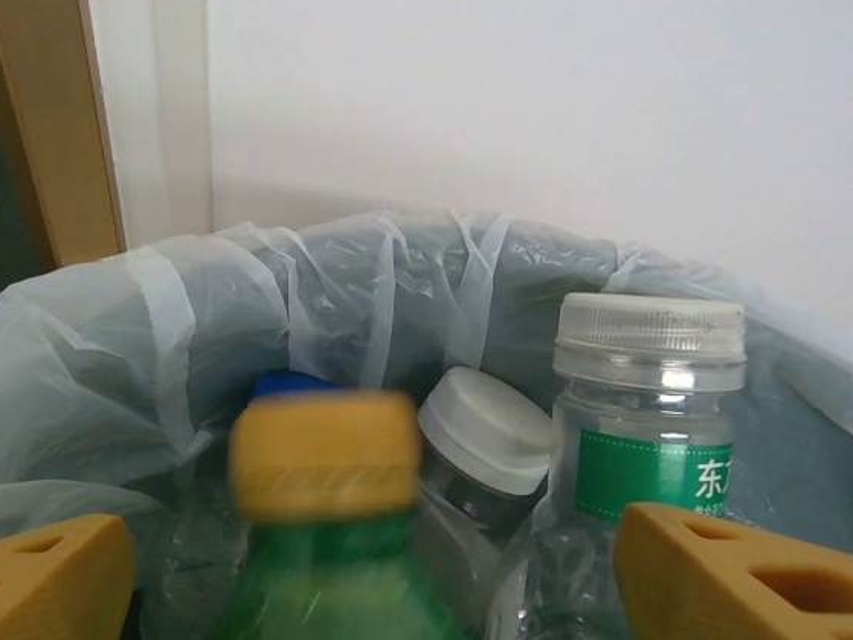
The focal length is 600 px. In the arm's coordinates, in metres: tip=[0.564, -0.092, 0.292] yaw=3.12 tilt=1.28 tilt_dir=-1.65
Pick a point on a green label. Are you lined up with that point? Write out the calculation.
Green label: at (652, 478)
Going straight down, the gripper lands at: (367, 537)
Offset right in the picture ~ 0.064 m
Offset up in the picture ~ 0.024 m
Picture right, in the arm's axes = (cos(yaw), sin(yaw)) = (cos(3.12), sin(3.12)) = (-1.000, 0.022)
Picture up, in the arm's axes = (-sin(yaw), cos(yaw)) = (-0.022, -1.000)
Move = offset right * picture right + offset up * picture up = 0.064 * (-1.000, 0.022) + 0.024 * (-0.022, -1.000) = (-0.065, -0.023) m
Goal = tip + move = (0.564, -0.092) + (-0.065, -0.023) = (0.499, -0.115) m
Length of the move = sqrt((-0.065)**2 + (-0.023)**2) = 0.069 m
Lined up (within 0.02 m)? 0.069 >= 0.02, so no
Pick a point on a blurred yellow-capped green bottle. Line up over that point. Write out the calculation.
Blurred yellow-capped green bottle: at (327, 620)
Going straight down, the gripper lands at: (367, 537)
Offset right in the picture ~ -0.006 m
Offset up in the picture ~ -0.012 m
Picture right, in the arm's axes = (cos(yaw), sin(yaw)) = (cos(3.12), sin(3.12)) = (-1.000, 0.022)
Picture up, in the arm's axes = (-sin(yaw), cos(yaw)) = (-0.022, -1.000)
Move = offset right * picture right + offset up * picture up = -0.006 * (-1.000, 0.022) + (-0.012) * (-0.022, -1.000) = (0.006, 0.012) m
Goal = tip + move = (0.564, -0.092) + (0.006, 0.012) = (0.570, -0.080) m
Length of the move = sqrt(0.006**2 + 0.012**2) = 0.013 m
Lined up to begin with (within 0.02 m)? 0.013 < 0.02, so yes
